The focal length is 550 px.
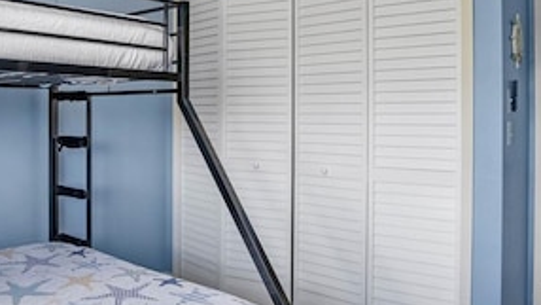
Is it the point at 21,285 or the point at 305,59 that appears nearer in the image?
the point at 21,285

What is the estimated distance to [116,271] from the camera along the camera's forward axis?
7.19ft

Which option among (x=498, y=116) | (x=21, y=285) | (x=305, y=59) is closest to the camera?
(x=21, y=285)

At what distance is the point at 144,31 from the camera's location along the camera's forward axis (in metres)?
2.04

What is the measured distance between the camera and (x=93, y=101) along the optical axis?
3157mm

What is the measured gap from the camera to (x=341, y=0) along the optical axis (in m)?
2.96

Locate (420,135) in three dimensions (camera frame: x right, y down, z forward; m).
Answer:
(0.71, -0.09, 2.81)

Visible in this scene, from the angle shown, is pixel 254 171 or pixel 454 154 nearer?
pixel 454 154

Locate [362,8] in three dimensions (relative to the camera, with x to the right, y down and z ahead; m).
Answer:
(0.46, -0.75, 2.89)

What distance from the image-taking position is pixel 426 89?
2.78 meters

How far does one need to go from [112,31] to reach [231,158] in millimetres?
1636

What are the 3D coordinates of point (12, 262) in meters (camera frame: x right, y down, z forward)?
(-1.12, 0.47, 2.29)

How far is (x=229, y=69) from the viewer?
339 cm

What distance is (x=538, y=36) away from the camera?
126 inches

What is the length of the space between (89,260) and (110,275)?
26 cm

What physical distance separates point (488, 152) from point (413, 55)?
0.56 metres

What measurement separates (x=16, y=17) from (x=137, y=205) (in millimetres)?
2039

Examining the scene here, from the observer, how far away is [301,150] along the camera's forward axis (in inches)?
125

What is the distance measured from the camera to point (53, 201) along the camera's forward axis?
2822 millimetres

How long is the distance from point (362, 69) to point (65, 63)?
1.66 meters

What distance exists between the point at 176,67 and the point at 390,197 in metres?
1.32

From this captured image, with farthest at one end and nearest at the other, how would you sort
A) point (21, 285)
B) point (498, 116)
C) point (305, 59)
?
point (305, 59) > point (498, 116) > point (21, 285)
